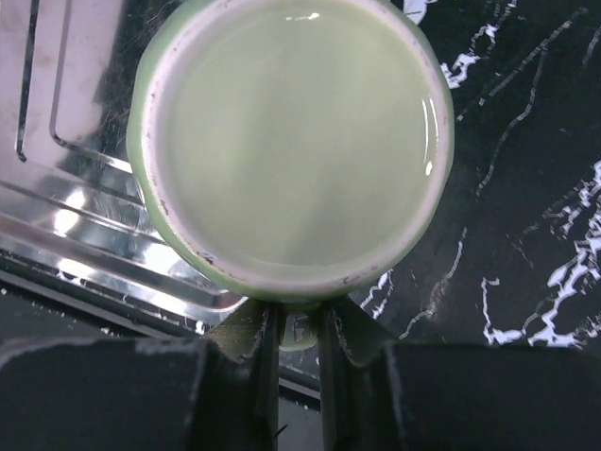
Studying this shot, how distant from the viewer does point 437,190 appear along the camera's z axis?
9.5 cm

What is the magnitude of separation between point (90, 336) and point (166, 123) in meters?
0.272

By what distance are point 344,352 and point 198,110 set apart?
0.061 metres

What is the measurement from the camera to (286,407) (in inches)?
11.34

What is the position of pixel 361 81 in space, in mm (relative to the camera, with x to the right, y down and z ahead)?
(14, -33, 86)

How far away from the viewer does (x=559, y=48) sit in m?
0.207

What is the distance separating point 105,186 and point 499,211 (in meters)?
0.264

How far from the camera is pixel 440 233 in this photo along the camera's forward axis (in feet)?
0.794

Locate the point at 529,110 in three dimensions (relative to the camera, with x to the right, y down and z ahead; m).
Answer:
(0.136, -0.069, 0.217)

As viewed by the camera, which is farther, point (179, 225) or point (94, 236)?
point (94, 236)

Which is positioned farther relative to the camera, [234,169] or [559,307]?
[559,307]

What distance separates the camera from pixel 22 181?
0.262 meters

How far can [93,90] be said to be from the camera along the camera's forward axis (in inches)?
9.46

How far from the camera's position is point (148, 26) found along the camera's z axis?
0.226 meters

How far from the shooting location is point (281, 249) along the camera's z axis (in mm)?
92

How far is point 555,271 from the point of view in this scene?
241 millimetres

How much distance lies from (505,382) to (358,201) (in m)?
0.063

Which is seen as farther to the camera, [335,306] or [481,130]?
[481,130]

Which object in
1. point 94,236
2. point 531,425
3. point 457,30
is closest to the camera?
point 531,425

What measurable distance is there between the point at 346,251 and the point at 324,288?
1.1cm

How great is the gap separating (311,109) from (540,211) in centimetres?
21.0

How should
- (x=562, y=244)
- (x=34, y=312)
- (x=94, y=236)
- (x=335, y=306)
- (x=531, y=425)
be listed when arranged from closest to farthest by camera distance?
(x=531, y=425)
(x=335, y=306)
(x=562, y=244)
(x=94, y=236)
(x=34, y=312)

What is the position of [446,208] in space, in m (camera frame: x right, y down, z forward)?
(0.094, -0.011, 0.237)
